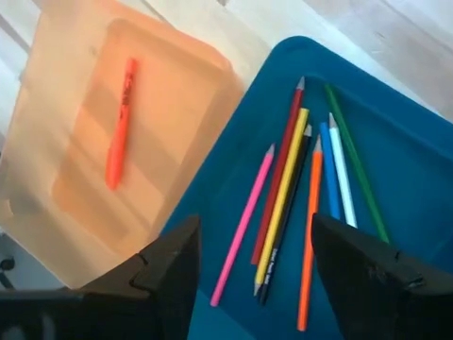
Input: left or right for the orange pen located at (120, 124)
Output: Left.
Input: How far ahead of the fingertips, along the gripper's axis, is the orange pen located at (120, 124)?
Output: Approx. 0.222 m.
